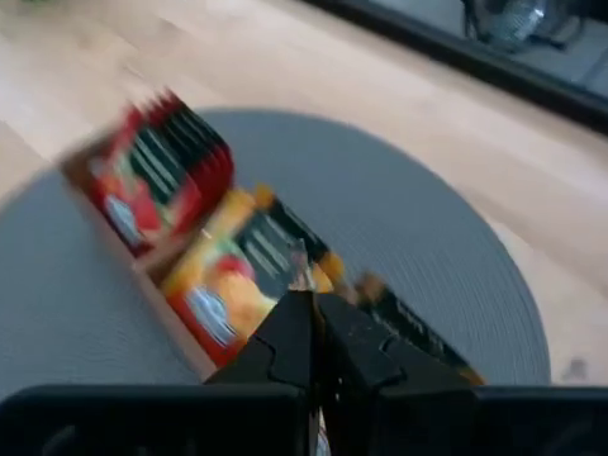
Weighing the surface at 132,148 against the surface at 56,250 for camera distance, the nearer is the surface at 132,148.
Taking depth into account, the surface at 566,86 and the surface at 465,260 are 8 inches apart.
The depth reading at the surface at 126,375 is 9 inches.
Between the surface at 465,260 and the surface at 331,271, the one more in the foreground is the surface at 331,271.
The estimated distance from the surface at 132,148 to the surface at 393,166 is 7 inches.
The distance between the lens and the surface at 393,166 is 12 inches.
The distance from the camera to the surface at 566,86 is 14 inches.
